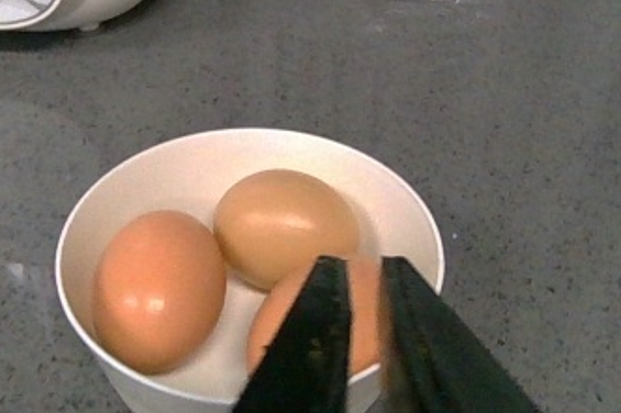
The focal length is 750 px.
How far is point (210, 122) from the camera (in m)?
0.373
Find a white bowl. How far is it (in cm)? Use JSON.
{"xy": [182, 174], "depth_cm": 27.4}
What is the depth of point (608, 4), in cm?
51.1
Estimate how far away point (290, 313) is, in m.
0.085
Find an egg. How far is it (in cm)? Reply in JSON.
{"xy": [161, 270], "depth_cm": 22.8}
